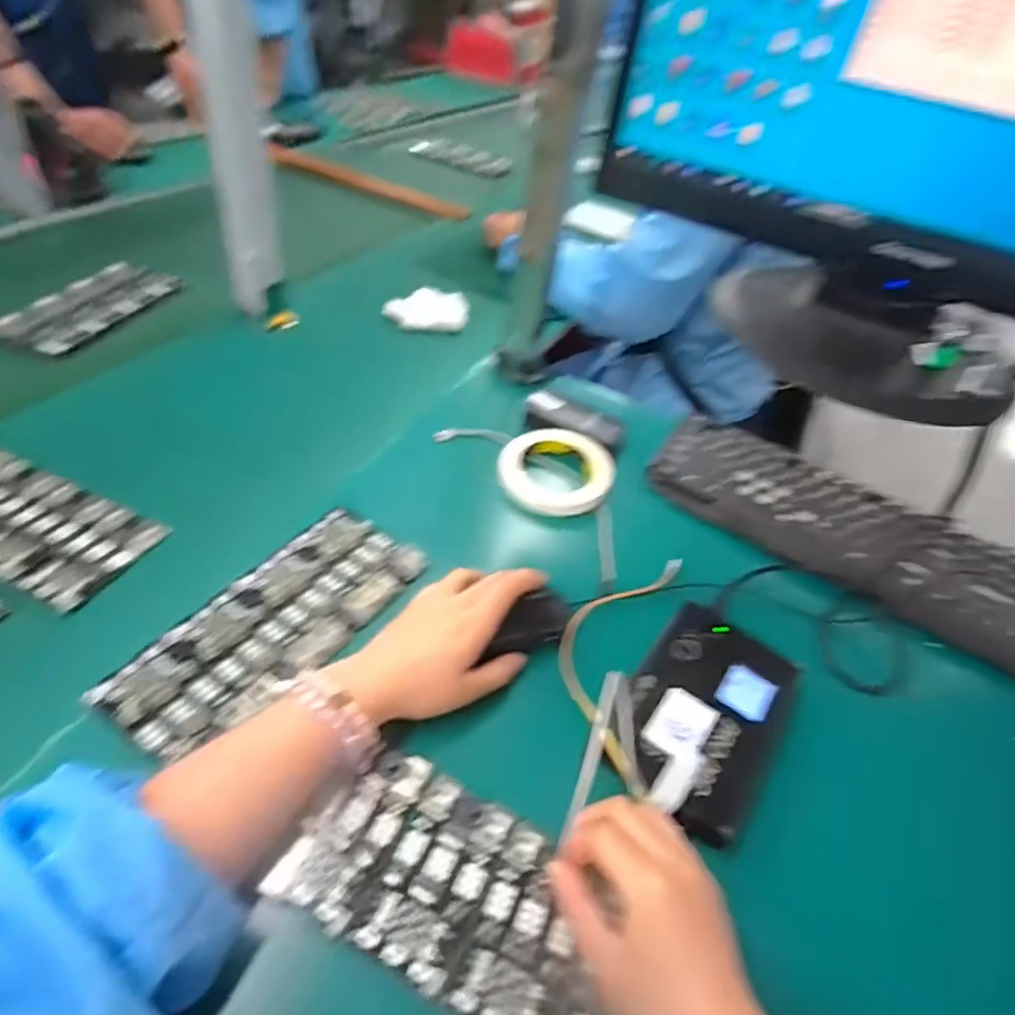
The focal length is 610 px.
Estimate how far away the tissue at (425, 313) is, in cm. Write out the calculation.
Opposite edges: (382, 307), (469, 311)
Real size: about 12.1 cm
Size in the image = sqrt((469 - 382)^2 + (311 - 307)^2) = 87 px
Depth = focal length * real size / size in the image = 610 * 12.1 / 87 = 84.8 cm
